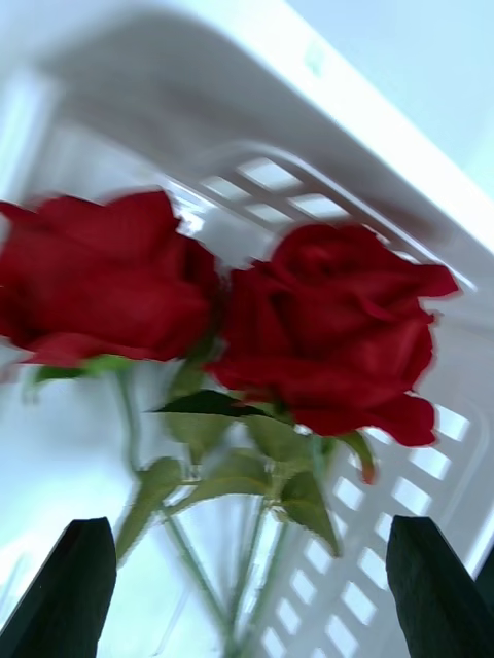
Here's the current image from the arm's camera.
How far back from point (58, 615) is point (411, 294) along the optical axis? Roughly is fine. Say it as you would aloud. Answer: forty-six millimetres
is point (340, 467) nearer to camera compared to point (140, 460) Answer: no
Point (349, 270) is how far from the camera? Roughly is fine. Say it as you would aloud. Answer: one hundred thirty-seven millimetres
